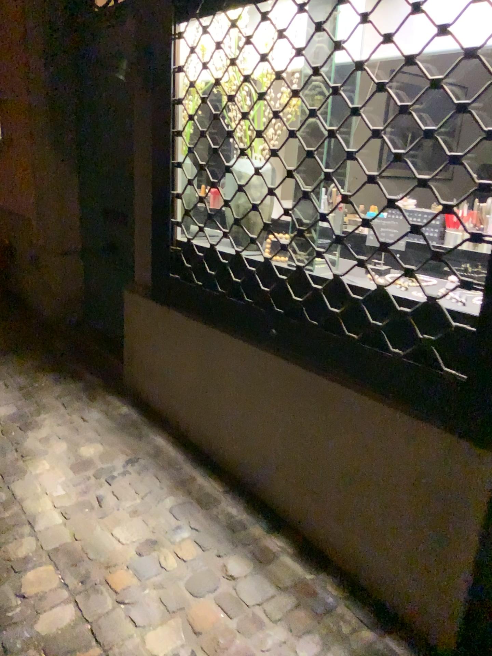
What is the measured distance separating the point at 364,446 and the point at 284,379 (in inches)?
15.1

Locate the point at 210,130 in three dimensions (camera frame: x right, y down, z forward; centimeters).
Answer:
(-14, -75, 215)

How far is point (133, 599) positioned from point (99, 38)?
9.47 feet

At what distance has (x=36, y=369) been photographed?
119 inches

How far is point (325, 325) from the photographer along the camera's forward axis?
1784mm

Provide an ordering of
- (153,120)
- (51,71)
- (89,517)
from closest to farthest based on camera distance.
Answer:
(89,517)
(153,120)
(51,71)

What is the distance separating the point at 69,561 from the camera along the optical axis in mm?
1747

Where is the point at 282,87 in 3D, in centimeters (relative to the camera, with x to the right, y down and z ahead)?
(14, -86, 200)

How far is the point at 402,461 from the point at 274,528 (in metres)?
0.63

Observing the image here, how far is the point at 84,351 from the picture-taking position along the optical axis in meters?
3.25

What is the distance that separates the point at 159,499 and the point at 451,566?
1.06m

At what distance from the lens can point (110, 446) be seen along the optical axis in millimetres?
2361

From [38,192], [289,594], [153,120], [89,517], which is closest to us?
[289,594]

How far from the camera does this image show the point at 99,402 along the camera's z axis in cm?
271

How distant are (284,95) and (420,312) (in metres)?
1.00

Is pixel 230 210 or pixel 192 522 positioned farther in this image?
pixel 230 210

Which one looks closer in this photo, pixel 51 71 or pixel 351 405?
pixel 351 405

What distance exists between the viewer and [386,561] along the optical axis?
1.66 metres

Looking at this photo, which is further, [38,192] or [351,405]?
[38,192]

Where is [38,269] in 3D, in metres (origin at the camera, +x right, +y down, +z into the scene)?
(-1.42, -0.36, 3.74)

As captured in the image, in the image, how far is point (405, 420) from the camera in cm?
155

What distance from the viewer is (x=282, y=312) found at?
1925 mm

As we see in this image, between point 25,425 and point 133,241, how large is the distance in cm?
101
